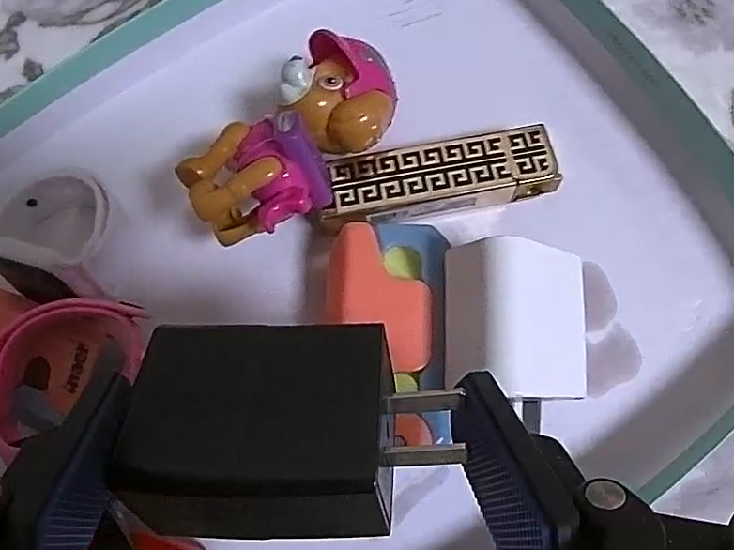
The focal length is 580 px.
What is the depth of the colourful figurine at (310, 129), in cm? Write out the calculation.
Physical size ≈ 7.5 cm
Edge pixels: (212, 226), (383, 58)
Size in the image = √((383 - 212)² + (226 - 58)²) = 240 px
Distance from the camera = focal length · physical size / size in the image = 580 · 7.5 / 240 = 18.1 cm
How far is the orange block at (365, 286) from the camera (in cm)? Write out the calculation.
Physical size ≈ 3.6 cm
Edge pixels: (329, 260), (430, 332)
Size in the image = √((430 - 329)² + (332 - 260)²) = 124 px
Distance from the camera = focal length · physical size / size in the image = 580 · 3.6 / 124 = 16.8 cm
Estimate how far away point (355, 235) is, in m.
0.168
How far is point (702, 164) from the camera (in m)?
0.162
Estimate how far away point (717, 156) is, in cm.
15.4
